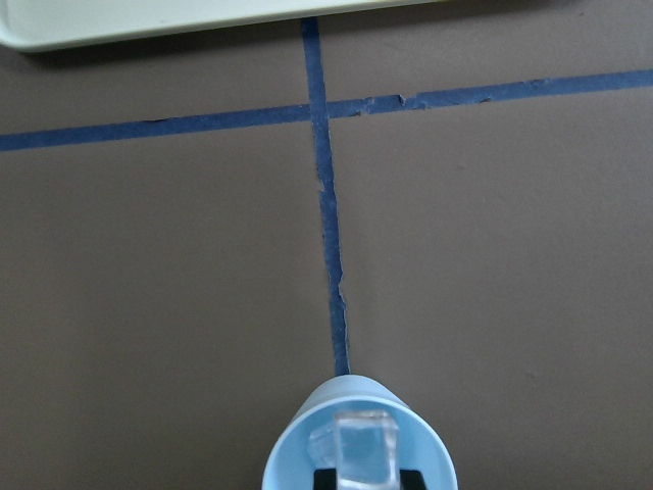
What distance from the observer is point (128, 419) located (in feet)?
0.889

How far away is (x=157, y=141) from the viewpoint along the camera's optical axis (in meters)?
0.277

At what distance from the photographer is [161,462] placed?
10.62 inches

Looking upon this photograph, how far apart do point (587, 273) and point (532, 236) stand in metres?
0.038

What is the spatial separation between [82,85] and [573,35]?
0.292 m

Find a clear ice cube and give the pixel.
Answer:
(364, 449)

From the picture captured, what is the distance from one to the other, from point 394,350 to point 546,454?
0.341 ft

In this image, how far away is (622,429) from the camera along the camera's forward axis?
268mm

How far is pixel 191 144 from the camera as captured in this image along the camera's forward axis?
27.7 cm

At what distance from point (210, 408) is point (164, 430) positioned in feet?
0.095

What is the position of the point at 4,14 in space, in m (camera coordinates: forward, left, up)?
(0.278, 0.192, 0.136)

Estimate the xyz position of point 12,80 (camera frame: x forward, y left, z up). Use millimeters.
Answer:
(279, 187, 97)

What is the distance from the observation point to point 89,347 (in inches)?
10.74

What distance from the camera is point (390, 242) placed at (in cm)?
27.3

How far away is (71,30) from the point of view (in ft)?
0.910
